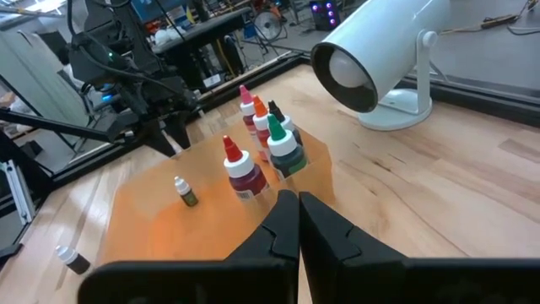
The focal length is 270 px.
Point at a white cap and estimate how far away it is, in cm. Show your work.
Pixel: (240, 167)
Edge pixels: (227, 170), (250, 159)
Apparent span = sqrt((250 - 227)**2 + (170 - 159)**2) = 25 px
Physical span ~ 2.5 cm
Depth = focal length * physical span / apparent span = 270 * 2.5 / 25 = 27.0 cm
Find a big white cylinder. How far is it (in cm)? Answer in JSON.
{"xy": [375, 35], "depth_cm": 30.4}
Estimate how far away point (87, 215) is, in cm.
49.9
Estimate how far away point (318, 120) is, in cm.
47.5
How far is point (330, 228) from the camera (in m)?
0.073
